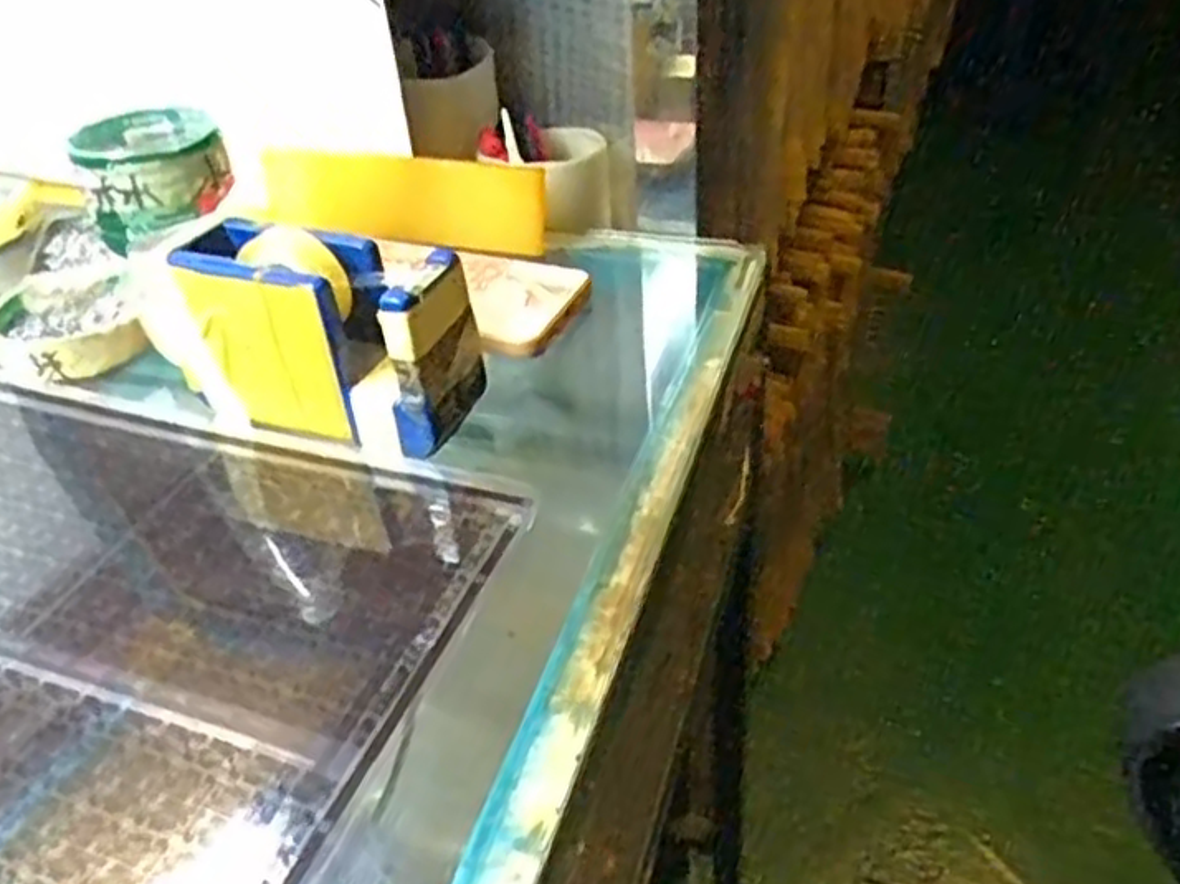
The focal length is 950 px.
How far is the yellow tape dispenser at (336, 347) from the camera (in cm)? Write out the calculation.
Endpoints: (189, 314), (484, 357)
Actual size ≈ 12.7 cm
Size in the image = sqrt((484 - 189)^2 + (357 - 314)^2) = 298 px
Distance from the camera = focal length * actual size / size in the image = 950 * 12.7 / 298 = 40.5 cm
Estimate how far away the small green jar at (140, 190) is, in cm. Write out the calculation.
Endpoints: (94, 213), (229, 159)
Actual size ≈ 6.7 cm
Size in the image = sqrt((229 - 94)^2 + (213 - 159)^2) = 145 px
Distance from the camera = focal length * actual size / size in the image = 950 * 6.7 / 145 = 43.9 cm
